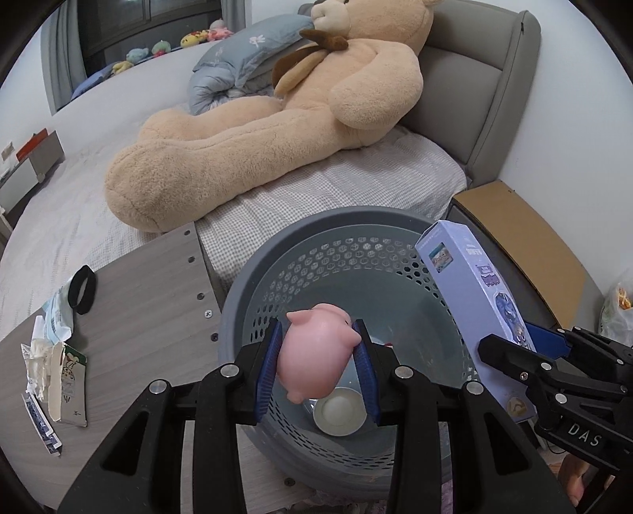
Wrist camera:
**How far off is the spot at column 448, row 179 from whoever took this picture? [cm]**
Approximately 56.2 cm

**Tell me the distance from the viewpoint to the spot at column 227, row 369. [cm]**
Approximately 7.7 cm

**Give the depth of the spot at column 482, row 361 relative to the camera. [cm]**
Approximately 11.3 cm

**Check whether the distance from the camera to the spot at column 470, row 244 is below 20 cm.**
Yes

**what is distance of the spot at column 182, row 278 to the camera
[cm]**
Approximately 22.4 cm

